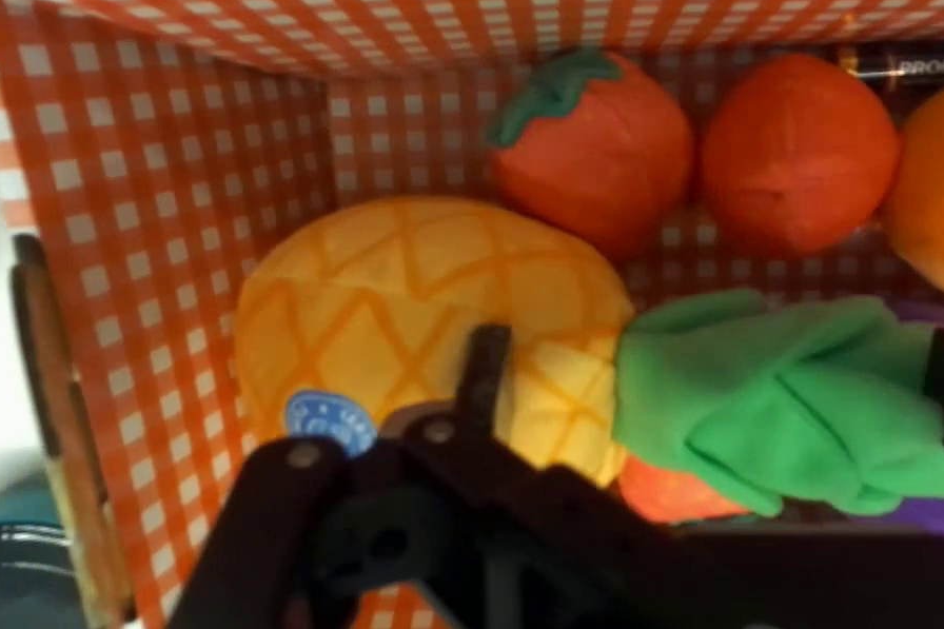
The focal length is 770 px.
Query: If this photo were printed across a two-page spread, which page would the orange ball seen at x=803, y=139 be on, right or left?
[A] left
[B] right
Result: [B]
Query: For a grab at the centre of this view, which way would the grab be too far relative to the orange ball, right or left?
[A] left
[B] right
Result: [A]
